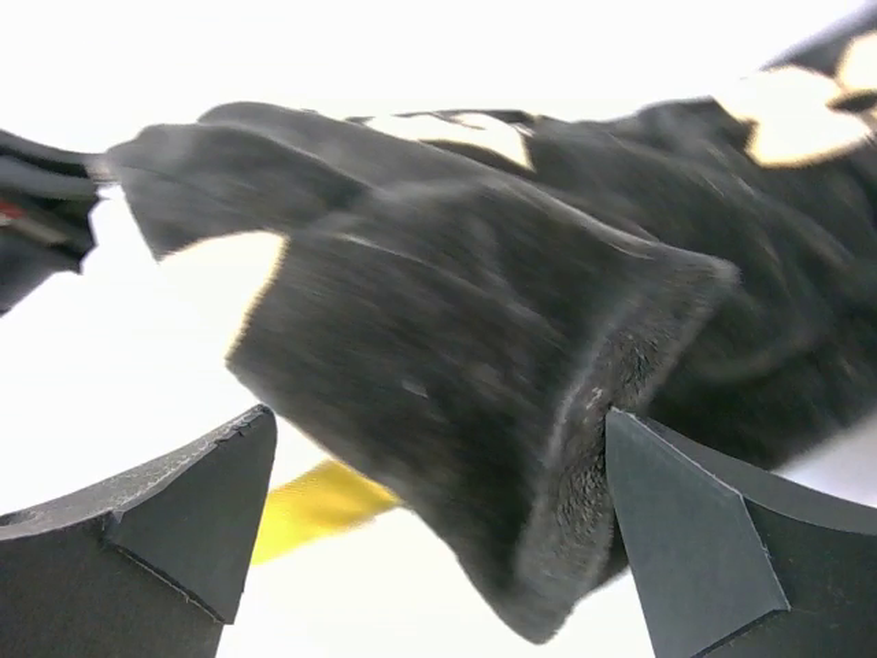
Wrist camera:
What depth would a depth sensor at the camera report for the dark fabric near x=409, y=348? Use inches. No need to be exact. 6
